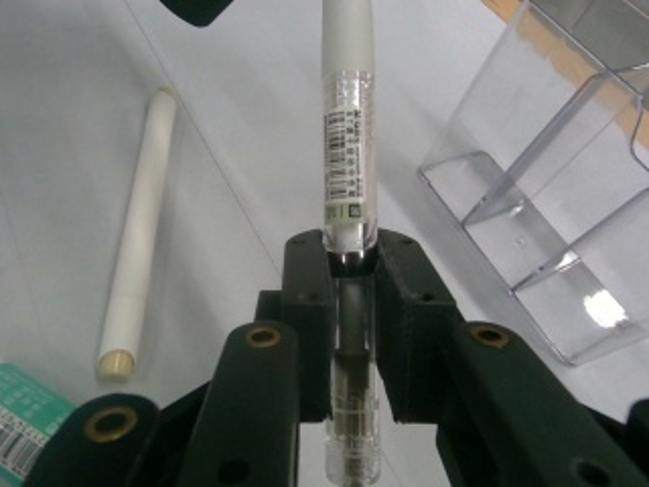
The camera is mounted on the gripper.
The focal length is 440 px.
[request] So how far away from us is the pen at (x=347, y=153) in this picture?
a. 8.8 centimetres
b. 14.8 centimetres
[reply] a. 8.8 centimetres
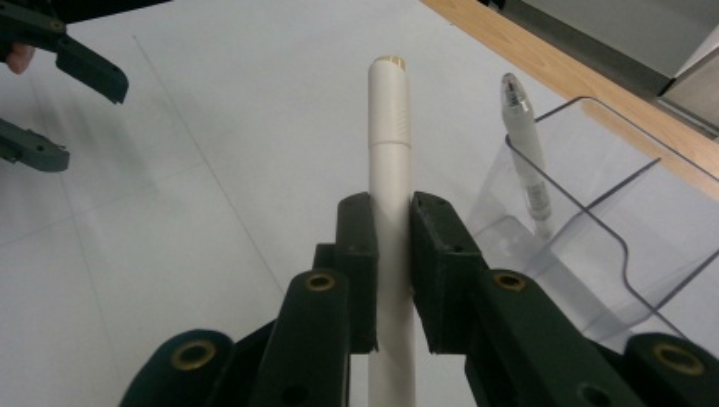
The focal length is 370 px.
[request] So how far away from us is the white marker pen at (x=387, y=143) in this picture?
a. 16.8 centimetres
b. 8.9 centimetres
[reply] b. 8.9 centimetres
